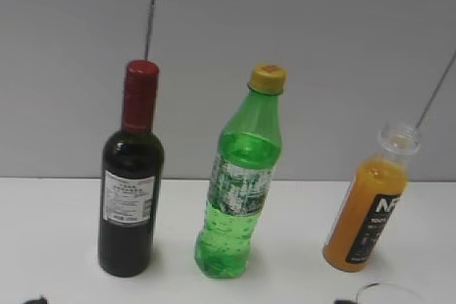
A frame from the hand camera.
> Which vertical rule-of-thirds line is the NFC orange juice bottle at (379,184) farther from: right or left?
left
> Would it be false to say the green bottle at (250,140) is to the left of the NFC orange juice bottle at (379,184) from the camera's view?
no
